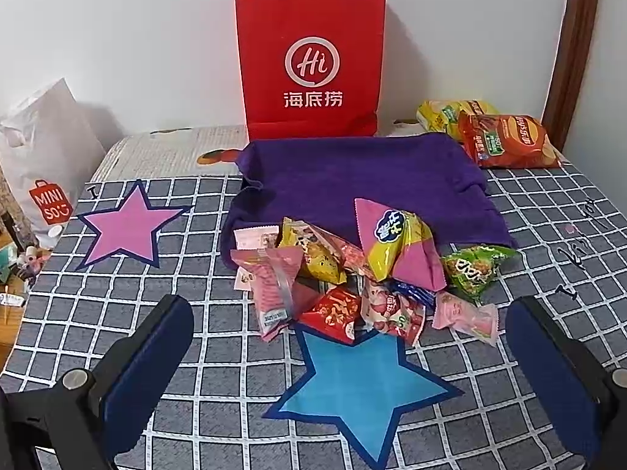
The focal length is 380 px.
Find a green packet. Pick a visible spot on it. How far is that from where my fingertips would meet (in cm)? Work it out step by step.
Where the fingertips would meet: at (349, 288), depth ~ 13.1 cm
Green packet: at (470, 269), depth ~ 38.5 cm
Forward = object depth - fingertip depth = 38.5 - 13.1 = 25.4 cm
Right of the fingertips ~ 13.0 cm
Down from the fingertips ~ 5.0 cm
Distance = sqrt(forward**2 + right**2 + down**2) = sqrt(25.4**2 + 13.0**2 + 5.0**2) = 29.0 cm
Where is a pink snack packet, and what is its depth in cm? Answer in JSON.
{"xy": [480, 322], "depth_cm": 35.3}
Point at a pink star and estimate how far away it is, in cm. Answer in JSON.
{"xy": [127, 228], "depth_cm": 45.9}
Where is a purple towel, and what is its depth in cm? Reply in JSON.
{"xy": [311, 181], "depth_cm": 56.1}
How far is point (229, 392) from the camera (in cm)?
29.0
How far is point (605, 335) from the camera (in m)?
0.336
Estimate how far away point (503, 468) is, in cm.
23.5
